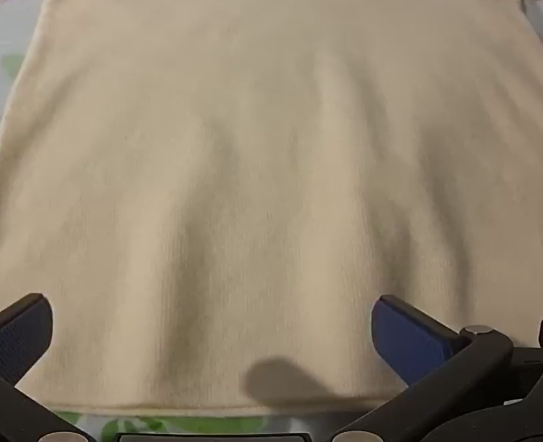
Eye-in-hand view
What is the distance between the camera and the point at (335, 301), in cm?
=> 22.3 cm
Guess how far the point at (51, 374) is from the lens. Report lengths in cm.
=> 20.1 cm
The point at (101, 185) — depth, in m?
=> 0.251 m
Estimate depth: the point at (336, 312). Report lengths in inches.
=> 8.7 in
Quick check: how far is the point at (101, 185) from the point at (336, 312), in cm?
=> 13.5 cm
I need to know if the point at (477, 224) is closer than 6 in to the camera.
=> no
